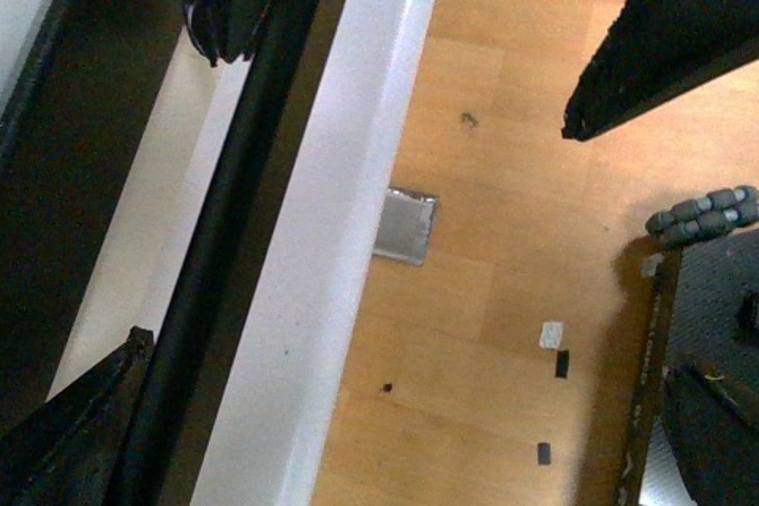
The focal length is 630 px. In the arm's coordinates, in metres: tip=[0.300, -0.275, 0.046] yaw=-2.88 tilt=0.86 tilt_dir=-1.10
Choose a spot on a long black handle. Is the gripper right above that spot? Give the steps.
Long black handle: pixel (206, 258)
Going straight down, the gripper lands at: (473, 406)
Offset right in the image: about -0.025 m
Offset up in the image: about 0.010 m
Image right, in the arm's axes = (cos(yaw), sin(yaw)) = (cos(-2.88), sin(-2.88)) = (-0.966, -0.259)
Image up, in the arm's axes = (-sin(yaw), cos(yaw)) = (0.259, -0.966)
Move = offset right * image right + offset up * image up = -0.025 * (-0.966, -0.259) + 0.010 * (0.259, -0.966) = (0.027, -0.003) m
Target = tip + move = (0.300, -0.275) + (0.027, -0.003) = (0.327, -0.278) m
Length of the move = sqrt(0.027^2 + (-0.003)^2) = 0.027 m
Lined up (within 0.02 m)? 0.027 >= 0.02, so no
